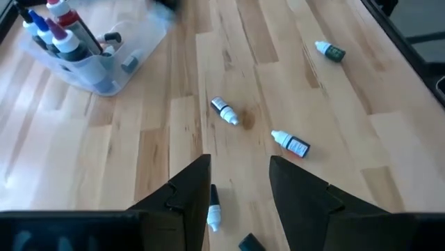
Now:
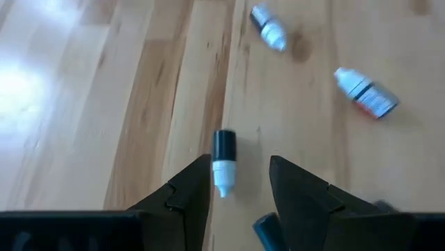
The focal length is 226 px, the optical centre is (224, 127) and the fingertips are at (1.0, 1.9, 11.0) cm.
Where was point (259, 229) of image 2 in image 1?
[242, 246]
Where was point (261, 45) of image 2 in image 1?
[222, 122]
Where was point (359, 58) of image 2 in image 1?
[285, 121]
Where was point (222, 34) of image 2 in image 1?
[194, 119]
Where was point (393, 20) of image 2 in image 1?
[300, 94]
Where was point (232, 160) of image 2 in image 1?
[217, 204]
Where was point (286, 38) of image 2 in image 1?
[237, 115]
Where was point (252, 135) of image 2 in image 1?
[227, 185]
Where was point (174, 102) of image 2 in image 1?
[169, 172]
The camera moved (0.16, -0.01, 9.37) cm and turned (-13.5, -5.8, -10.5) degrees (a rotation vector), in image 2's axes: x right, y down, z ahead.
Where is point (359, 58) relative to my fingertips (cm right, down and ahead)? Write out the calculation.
Same point in image 1: (285, 121)
Lens distortion: small
Without the rotation = (285, 121) rotated by (13.5, 5.8, 10.5) degrees = (318, 80)
Shift in x = 318 − 359 = -41 px
Pixels from centre = 318 − 224 = 94 px
Depth = (focal length × move right − pixels from centre × move ahead) ÷ shift = (226 × 0.16 − 94 × 9.37) ÷ (-41) = (36.16 − 880.78) ÷ (-41) = -844.62 ÷ (-41) = 20.6 cm
Right of the camera ≈ 12.5 cm
Down from the camera ≈ -6.3 cm
From the fingertips = (right, down, depth) − fingertips = (12.5, -6.3, 20.6) − (1.0, 1.9, 11.0) = (11.5, -8.2, 9.6) cm
Would the fingertips close on that exact spot? no
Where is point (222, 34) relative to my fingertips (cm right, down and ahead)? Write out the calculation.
Same point in image 1: (194, 119)
Lens distortion: small
Without the rotation = (194, 119) rotated by (13.5, 5.8, 10.5) degrees = (223, 61)
Shift in y = 61 − 34 = 27 px
Pixels from centre = 61 − 127 = -66 px
Depth = (focal length × move down − pixels from centre × move ahead) ÷ shift = (226 × (-0.01) − (-66) × 9.37) ÷ 27 = (-2.26 − (-618.42)) ÷ 27 = 616.16 ÷ 27 = 22.8 cm
Right of the camera = (x − centre x) × depth ÷ focal length = (222 − 224) × 22.8 ÷ 226 = -0.2 cm
Down from the camera = (y − centre y) × depth ÷ focal length = (34 − 127) × 22.8 ÷ 226 = -9.4 cm
From the fingertips = (right, down, depth) − fingertips = (-0.2, -9.4, 22.8) − (1.0, 1.9, 11.0) = (-1.2, -11.3, 11.8) cm
Would the fingertips close on that exact spot? no
